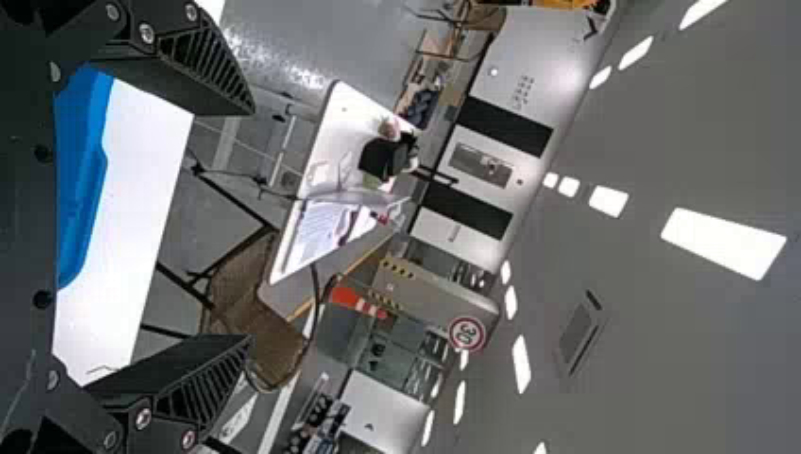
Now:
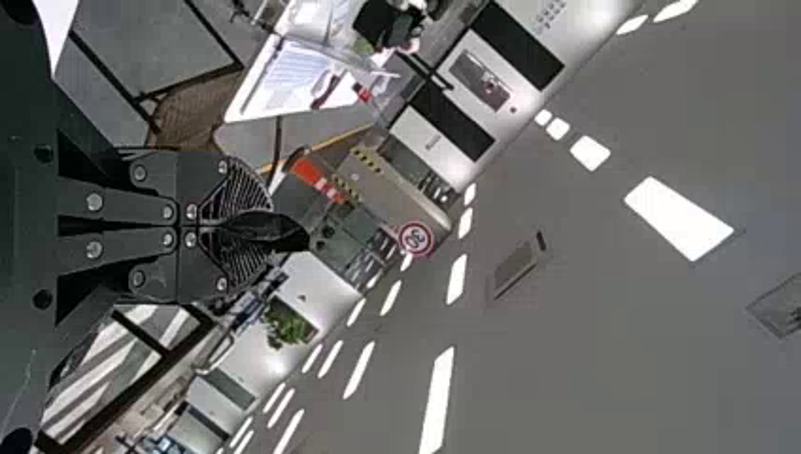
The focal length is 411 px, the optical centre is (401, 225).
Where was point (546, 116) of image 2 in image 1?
[553, 178]
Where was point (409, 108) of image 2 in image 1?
[422, 209]
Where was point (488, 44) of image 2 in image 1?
[477, 132]
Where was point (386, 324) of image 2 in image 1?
[463, 433]
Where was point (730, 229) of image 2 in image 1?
[782, 238]
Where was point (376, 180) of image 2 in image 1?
[412, 285]
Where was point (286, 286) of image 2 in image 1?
[350, 418]
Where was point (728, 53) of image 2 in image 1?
[699, 77]
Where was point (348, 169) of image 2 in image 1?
[382, 281]
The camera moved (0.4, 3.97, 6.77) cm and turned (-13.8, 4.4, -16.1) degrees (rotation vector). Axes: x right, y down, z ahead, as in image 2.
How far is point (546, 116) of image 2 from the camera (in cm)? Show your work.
Match in image 1: (553, 178)
Lens distortion: small
With the camera's turn undone = (553, 178) rotated by (13.8, -4.4, 16.1) degrees = (545, 119)
Disparity in y = 119 − 116 = 3 px, too small to triangulate
Depth by eye ≈ 800.4 cm
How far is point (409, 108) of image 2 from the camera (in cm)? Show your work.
Match in image 1: (422, 209)
Lens distortion: small
With the camera's turn undone = (422, 209) rotated by (13.8, -4.4, 16.1) degrees = (409, 111)
Disparity in y = 111 − 108 = 3 px, too small to triangulate
Depth by eye ≈ 857.9 cm
